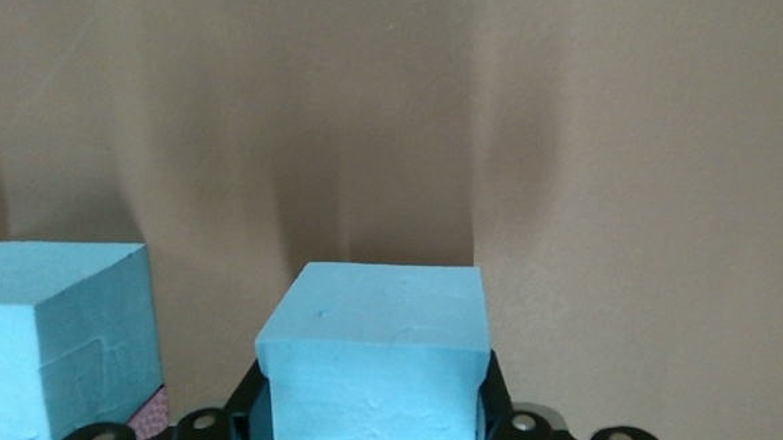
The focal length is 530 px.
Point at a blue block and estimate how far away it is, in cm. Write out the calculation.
Pixel: (374, 351)
Edges: (272, 388), (478, 388)
Size in the image = 478 - 272 = 206 px
Real size ~ 5.4 cm
Distance = focal length * real size / size in the image = 530 * 5.4 / 206 = 13.9 cm
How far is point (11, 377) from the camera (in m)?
0.148
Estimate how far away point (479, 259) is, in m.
0.194
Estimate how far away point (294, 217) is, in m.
0.194
